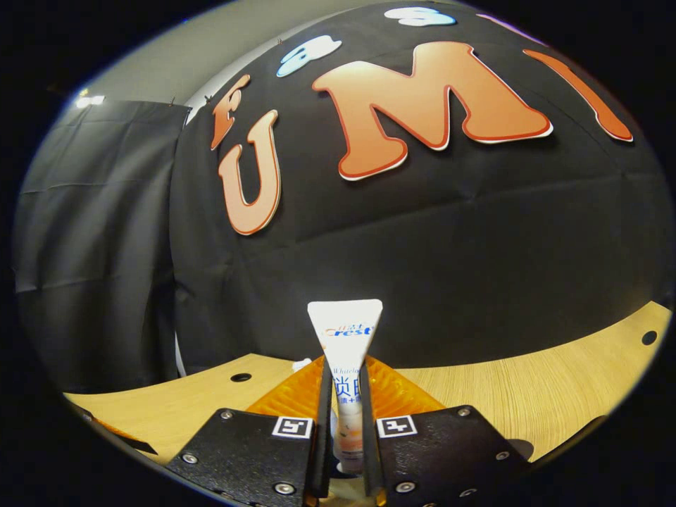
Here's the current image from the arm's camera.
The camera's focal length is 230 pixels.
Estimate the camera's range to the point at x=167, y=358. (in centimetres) 59.2 centimetres
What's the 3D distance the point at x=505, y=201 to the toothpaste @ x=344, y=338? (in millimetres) 269 millimetres
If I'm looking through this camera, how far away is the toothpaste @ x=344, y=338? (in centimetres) 14.2 centimetres
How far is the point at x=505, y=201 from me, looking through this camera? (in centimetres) 22.6 centimetres
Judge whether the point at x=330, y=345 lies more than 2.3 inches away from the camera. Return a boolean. true
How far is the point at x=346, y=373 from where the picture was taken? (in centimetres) 11.2 centimetres
